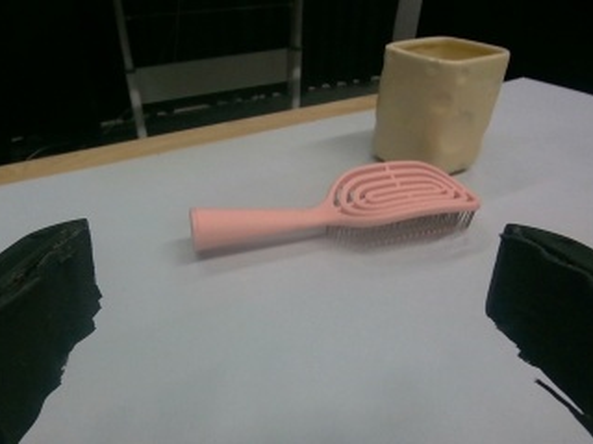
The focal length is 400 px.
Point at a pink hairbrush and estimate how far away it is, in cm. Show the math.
Location: (393, 200)
Opposite edges: (191, 226), (469, 192)
Apparent span = √((469 − 191)² + (226 − 192)²) = 280 px
Physical span ≈ 21.5 cm
Distance from the camera = focal length × physical span / apparent span = 400 × 21.5 / 280 = 30.7 cm
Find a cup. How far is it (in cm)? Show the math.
Location: (443, 71)
Opposite edges: (379, 91), (492, 113)
Apparent span = √((492 − 379)² + (113 − 91)²) = 115 px
Physical span ≈ 10.0 cm
Distance from the camera = focal length × physical span / apparent span = 400 × 10.0 / 115 = 34.8 cm
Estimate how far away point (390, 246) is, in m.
0.30
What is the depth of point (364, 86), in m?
2.49
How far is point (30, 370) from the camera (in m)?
0.07
